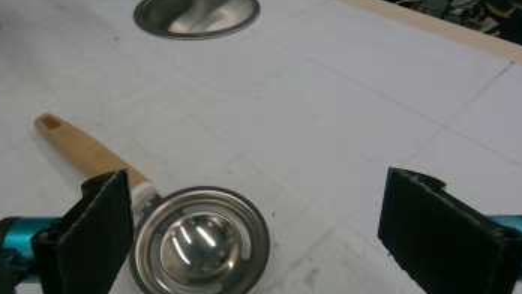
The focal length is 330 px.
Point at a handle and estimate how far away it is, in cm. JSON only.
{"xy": [86, 153], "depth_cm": 20.6}
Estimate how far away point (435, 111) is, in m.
0.248
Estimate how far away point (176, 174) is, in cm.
21.6
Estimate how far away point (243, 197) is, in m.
0.188
